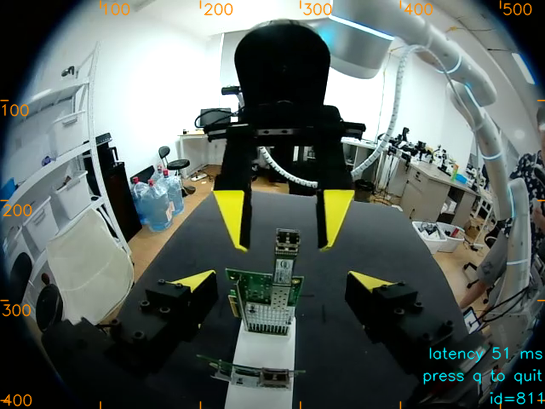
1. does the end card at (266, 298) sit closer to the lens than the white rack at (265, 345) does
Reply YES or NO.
YES
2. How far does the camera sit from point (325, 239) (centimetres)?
11.3 centimeters
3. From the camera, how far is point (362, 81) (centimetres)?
205.2 centimeters
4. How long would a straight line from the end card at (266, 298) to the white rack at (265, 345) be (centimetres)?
10.3 centimeters
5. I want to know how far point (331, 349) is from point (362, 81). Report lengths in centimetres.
310.1 centimeters
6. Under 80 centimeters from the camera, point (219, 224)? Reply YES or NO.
YES
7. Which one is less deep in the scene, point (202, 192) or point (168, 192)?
Point (168, 192)
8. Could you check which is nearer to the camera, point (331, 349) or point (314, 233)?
Point (331, 349)
